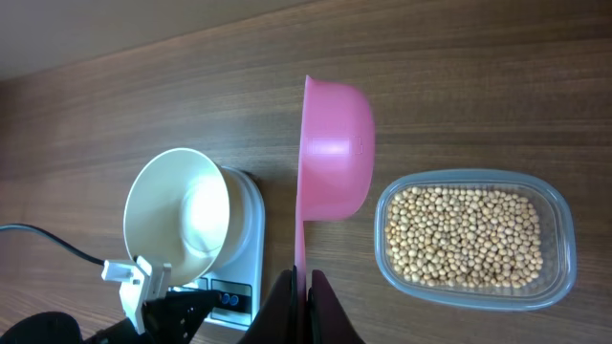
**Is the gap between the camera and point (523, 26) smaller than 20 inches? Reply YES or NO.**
YES

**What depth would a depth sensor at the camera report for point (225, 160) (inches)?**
19.2 inches

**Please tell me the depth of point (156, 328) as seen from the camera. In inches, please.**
13.0 inches

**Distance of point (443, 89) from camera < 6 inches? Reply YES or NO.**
NO

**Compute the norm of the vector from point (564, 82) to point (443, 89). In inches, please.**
4.7 inches

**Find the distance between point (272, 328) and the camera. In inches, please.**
2.4 inches

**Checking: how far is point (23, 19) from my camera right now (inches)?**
22.1 inches

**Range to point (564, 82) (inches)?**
13.1 inches

